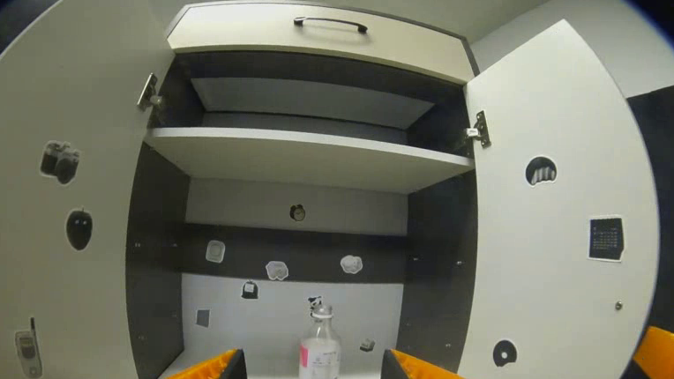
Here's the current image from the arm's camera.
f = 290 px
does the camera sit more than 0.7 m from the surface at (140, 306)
no
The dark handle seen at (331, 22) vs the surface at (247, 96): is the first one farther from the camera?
no
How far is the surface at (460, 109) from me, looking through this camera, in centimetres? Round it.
about 44 cm
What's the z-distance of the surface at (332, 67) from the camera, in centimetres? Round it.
about 43 cm
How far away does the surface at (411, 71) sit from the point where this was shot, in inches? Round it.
about 17 in
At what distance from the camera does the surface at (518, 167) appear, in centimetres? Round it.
about 30 cm
